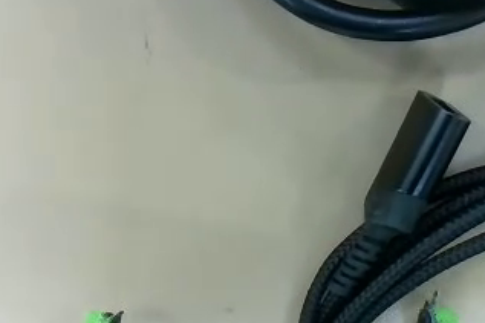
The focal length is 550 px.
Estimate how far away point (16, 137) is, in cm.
14.1
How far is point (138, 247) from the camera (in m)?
0.150
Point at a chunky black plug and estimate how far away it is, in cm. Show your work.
Position in the image: (433, 127)
Edge pixels: (384, 227), (446, 103)
Size in the image = sqrt((446 - 384)^2 + (227 - 103)^2) = 139 px
Actual size ≈ 3.2 cm
Distance = focal length * actual size / size in the image = 550 * 3.2 / 139 = 12.7 cm
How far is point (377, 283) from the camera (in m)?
0.135
